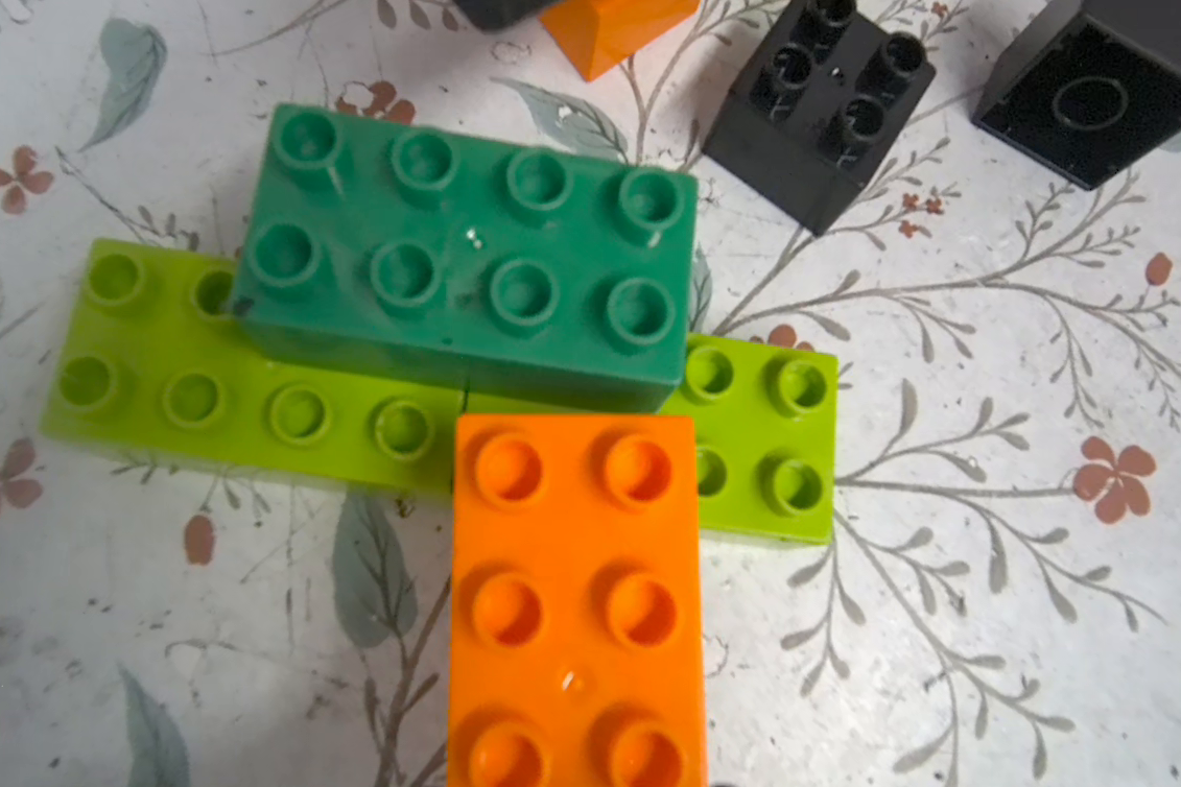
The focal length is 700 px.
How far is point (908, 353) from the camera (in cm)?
14.1
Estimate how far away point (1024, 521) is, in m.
0.137
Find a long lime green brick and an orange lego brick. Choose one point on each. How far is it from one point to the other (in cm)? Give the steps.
Long lime green brick: at (166, 384), depth ~ 11.3 cm
Orange lego brick: at (576, 671), depth ~ 8.0 cm
Offset across the image ~ 7.4 cm
Depth offset = 11.3 - 8.0 = 3.3 cm
Total distance = sqrt(offset across the image**2 + depth offset**2) = sqrt(7.4**2 + 3.3**2) = 8.1 cm
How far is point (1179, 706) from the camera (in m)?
0.133
